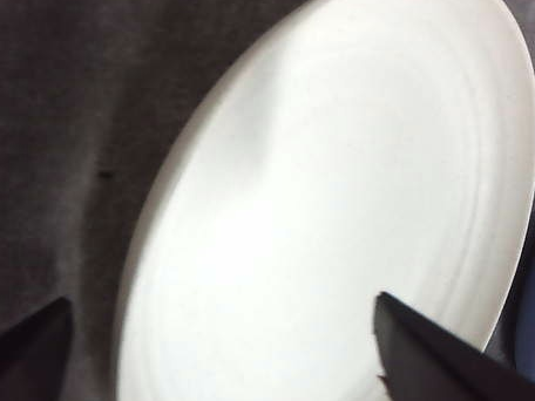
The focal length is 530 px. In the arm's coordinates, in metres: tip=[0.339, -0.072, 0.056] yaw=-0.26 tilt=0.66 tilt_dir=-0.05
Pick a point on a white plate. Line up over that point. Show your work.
White plate: pixel (344, 195)
Spot straight below the gripper: (159, 269)
Offset right in the picture ≈ 0.080 m
Offset up in the picture ≈ 0.008 m
Picture right, in the arm's axes = (cos(yaw), sin(yaw)) = (cos(-0.26), sin(-0.26)) = (0.966, -0.257)
Picture up, in the arm's axes = (-sin(yaw), cos(yaw)) = (0.257, 0.966)
Move = offset right * picture right + offset up * picture up = 0.080 * (0.966, -0.257) + 0.008 * (0.257, 0.966) = (0.079, -0.013) m
Target = tip + move = (0.339, -0.072) + (0.079, -0.013) = (0.418, -0.085) m
Length of the move = sqrt(0.079^2 + (-0.013)^2) = 0.080 m
Already lined up (within 0.02 m)? 0.080 >= 0.02, so no
